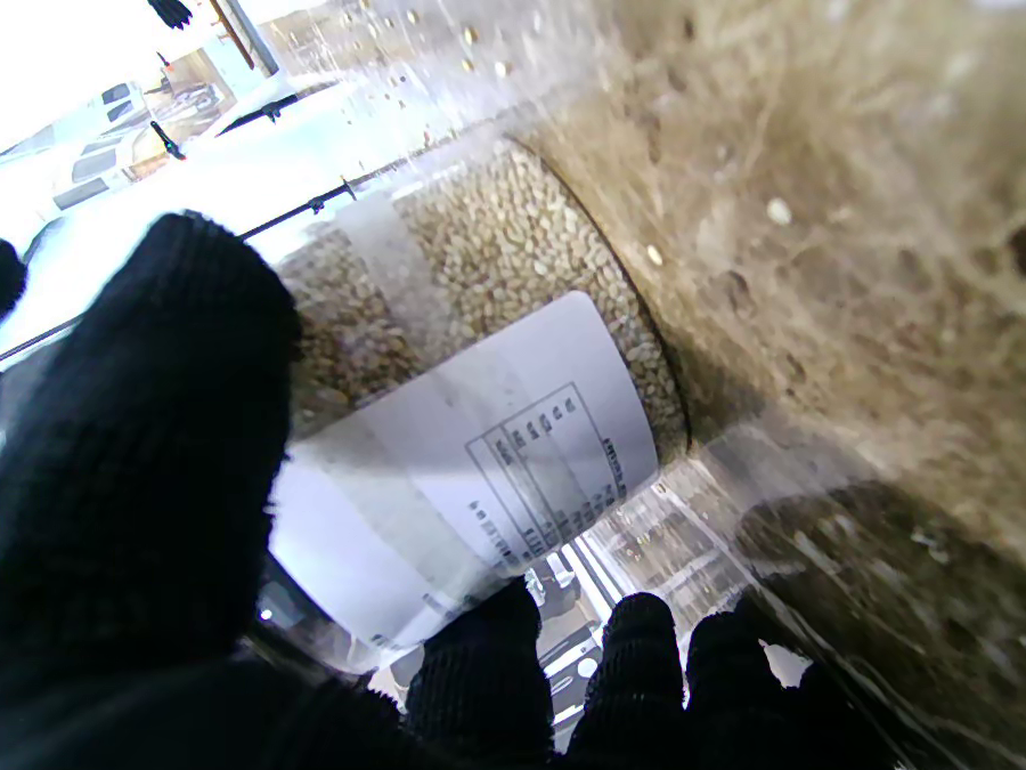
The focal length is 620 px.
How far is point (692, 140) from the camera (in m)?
0.069
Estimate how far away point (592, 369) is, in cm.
10.3
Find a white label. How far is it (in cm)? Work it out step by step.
Location: (475, 469)
Edge pixels: (294, 578), (634, 389)
Apparent size = sqrt((634 - 294)^2 + (578 - 389)^2) = 389 px
Physical size: about 6.0 cm
Distance = focal length * physical size / apparent size = 620 * 6.0 / 389 = 9.6 cm
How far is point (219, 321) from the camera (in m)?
0.068
